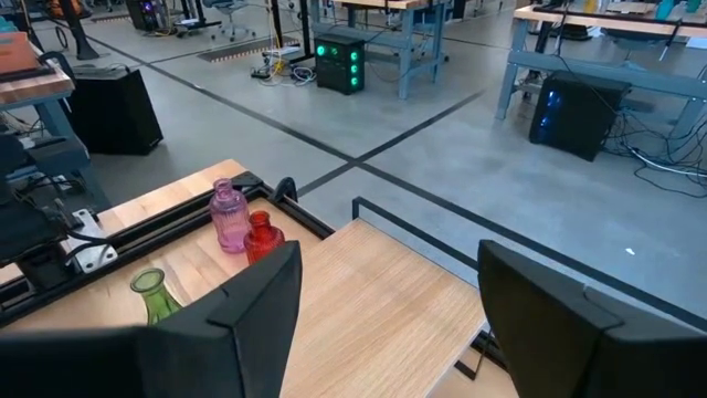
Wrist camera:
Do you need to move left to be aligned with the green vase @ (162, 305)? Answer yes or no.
Yes

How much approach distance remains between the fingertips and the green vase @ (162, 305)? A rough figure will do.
Close to 10 inches.

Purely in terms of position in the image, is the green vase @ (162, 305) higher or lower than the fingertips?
The green vase @ (162, 305) is lower in the image.

